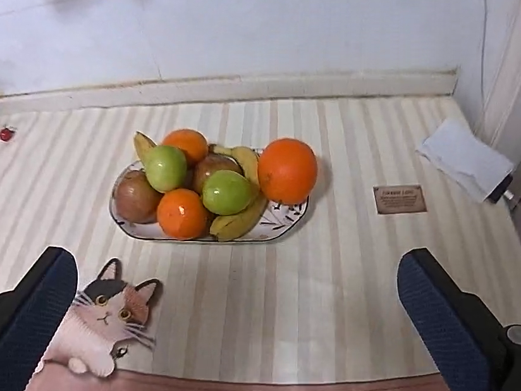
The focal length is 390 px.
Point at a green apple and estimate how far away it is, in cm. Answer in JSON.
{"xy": [229, 193], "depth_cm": 45.7}
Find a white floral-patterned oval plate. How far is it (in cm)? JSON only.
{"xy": [278, 219], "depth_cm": 50.3}
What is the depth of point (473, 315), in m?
0.075
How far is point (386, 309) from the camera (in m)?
0.404
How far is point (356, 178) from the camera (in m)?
0.554
